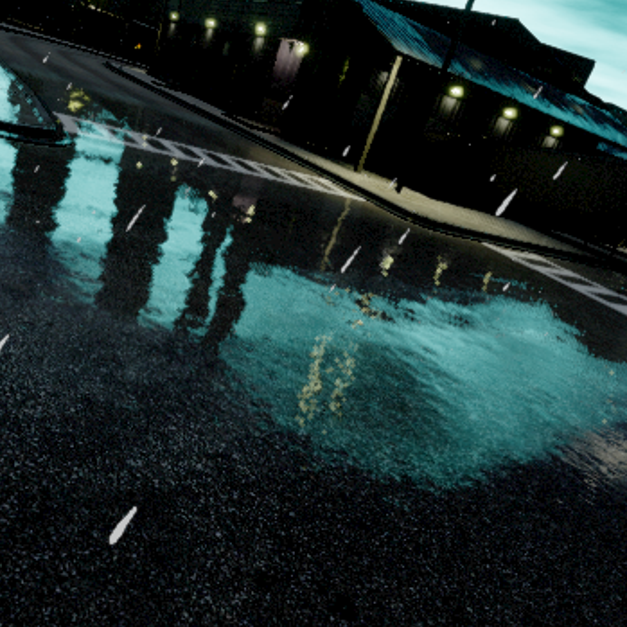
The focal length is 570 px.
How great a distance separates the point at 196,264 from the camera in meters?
8.15

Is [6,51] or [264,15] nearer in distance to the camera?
[6,51]

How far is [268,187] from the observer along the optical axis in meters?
16.4

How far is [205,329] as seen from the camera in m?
6.30

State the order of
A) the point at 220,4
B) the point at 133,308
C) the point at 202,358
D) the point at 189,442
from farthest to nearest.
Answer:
the point at 220,4, the point at 133,308, the point at 202,358, the point at 189,442

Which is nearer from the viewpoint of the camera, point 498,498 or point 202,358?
point 498,498

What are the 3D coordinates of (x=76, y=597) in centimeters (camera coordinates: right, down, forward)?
(-121, 143, 292)

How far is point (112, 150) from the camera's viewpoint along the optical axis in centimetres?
1402

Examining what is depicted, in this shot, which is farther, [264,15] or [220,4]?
[220,4]

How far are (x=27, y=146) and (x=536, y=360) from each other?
34.6 ft

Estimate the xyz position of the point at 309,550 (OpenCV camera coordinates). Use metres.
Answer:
(-0.04, 1.52, 3.83)

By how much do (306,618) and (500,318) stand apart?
8686 mm

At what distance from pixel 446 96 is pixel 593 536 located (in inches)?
1304

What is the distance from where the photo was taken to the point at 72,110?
708 inches

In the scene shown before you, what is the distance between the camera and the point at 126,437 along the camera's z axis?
13.7ft

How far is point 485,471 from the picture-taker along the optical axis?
560 cm

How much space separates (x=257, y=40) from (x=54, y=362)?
35.3 meters

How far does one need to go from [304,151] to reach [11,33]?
40.3 metres

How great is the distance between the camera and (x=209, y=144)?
69.1ft

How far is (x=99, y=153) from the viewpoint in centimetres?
1311

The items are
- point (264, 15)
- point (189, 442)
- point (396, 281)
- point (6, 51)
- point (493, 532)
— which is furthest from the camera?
point (264, 15)

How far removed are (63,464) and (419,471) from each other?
2961 millimetres

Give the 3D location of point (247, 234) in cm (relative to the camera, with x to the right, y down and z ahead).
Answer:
(-128, -152, 1068)
